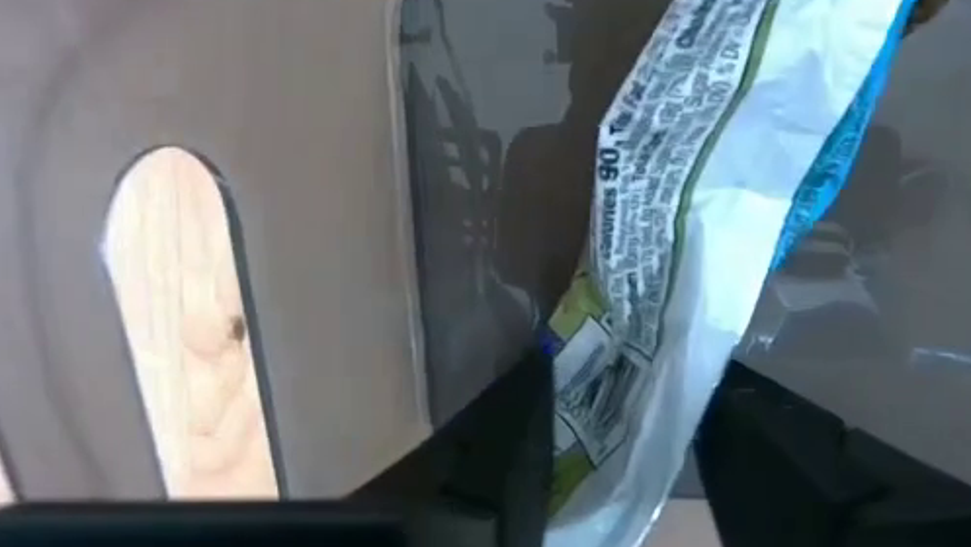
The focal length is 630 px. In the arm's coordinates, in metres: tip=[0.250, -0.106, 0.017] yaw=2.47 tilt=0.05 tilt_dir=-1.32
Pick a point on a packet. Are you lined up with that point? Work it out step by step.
Packet: pixel (616, 368)
Where the gripper would land: (622, 371)
Error right in the image ≈ -0.002 m
Error up in the image ≈ 0.006 m
Image right, in the arm's axes = (cos(yaw), sin(yaw)) = (cos(2.47), sin(2.47)) = (-0.783, 0.622)
Image up, in the arm's axes = (-sin(yaw), cos(yaw)) = (-0.622, -0.783)
Move = error right * image right + error up * image up = -0.002 * (-0.783, 0.622) + 0.006 * (-0.622, -0.783) = (-0.002, -0.006) m
Goal = tip + move = (0.250, -0.106) + (-0.002, -0.006) = (0.248, -0.112) m
Distance to move = sqrt((-0.002)^2 + (-0.006)^2) = 0.006 m
Lined up (within 0.02 m)? 0.006 < 0.02, so yes
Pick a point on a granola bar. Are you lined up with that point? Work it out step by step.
Granola bar: pixel (717, 141)
Where the gripper would land: (622, 371)
Error right in the image ≈ 0.011 m
Error up in the image ≈ 0.041 m
Image right, in the arm's axes = (cos(yaw), sin(yaw)) = (cos(2.47), sin(2.47)) = (-0.783, 0.622)
Image up, in the arm's axes = (-sin(yaw), cos(yaw)) = (-0.622, -0.783)
Move = error right * image right + error up * image up = 0.011 * (-0.783, 0.622) + 0.041 * (-0.622, -0.783) = (-0.034, -0.025) m
Goal = tip + move = (0.250, -0.106) + (-0.034, -0.025) = (0.216, -0.131) m
Distance to move = sqrt((-0.034)^2 + (-0.025)^2) = 0.042 m
Lined up (within 0.02 m)? 0.042 >= 0.02, so no
